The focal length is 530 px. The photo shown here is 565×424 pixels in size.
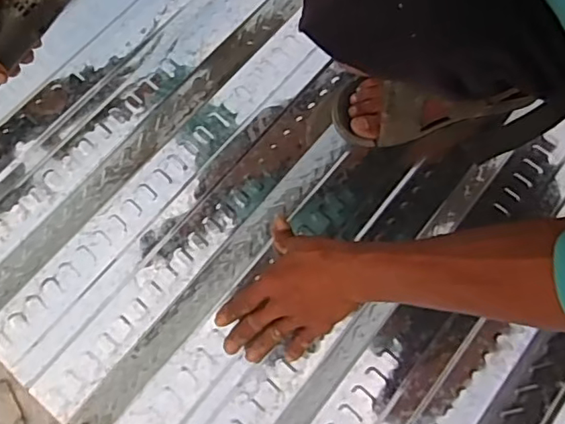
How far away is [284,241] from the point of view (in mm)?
619

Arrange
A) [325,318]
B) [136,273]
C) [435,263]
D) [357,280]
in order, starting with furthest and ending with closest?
[136,273]
[325,318]
[357,280]
[435,263]

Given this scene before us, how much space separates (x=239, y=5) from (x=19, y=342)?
495 millimetres

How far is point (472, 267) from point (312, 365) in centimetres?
26.6

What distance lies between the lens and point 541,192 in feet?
2.475

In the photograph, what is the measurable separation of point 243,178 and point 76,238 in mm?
222

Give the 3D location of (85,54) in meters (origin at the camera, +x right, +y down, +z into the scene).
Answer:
(-0.251, -0.200, 0.626)

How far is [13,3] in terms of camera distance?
0.470 meters

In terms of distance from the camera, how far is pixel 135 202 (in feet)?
2.134

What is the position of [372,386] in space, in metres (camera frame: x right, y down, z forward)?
(0.100, 0.199, 0.682)

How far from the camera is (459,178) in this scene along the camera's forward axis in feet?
2.308

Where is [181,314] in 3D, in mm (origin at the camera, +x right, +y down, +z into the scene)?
(-122, 119, 638)

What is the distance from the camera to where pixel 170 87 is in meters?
0.632

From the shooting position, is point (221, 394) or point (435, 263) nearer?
point (435, 263)

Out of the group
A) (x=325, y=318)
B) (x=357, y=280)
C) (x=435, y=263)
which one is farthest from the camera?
(x=325, y=318)

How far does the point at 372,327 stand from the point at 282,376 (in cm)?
12.7

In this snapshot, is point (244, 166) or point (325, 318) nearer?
point (325, 318)

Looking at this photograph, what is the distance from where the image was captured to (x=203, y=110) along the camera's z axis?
68.3cm

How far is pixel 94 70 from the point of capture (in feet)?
2.039

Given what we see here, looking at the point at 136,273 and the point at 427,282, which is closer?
the point at 427,282

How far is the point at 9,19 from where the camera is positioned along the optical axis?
471 mm

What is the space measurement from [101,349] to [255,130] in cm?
33.0

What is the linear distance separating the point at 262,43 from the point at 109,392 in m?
0.479
